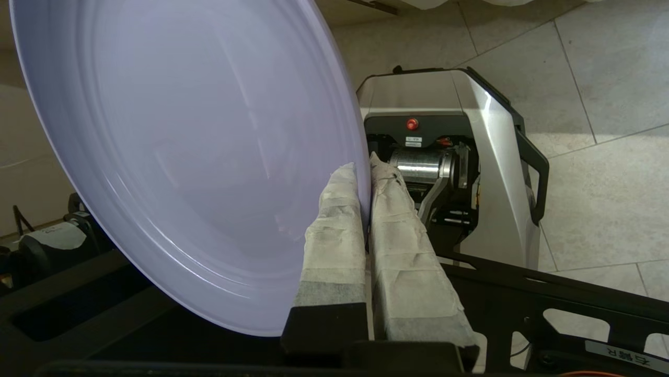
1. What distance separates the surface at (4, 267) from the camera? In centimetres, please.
46.1
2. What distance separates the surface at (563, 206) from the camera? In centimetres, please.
93.4
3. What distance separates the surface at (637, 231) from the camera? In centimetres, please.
86.3
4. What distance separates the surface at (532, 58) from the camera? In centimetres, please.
86.5
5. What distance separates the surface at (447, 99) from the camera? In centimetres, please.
77.1
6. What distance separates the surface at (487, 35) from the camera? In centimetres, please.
90.2
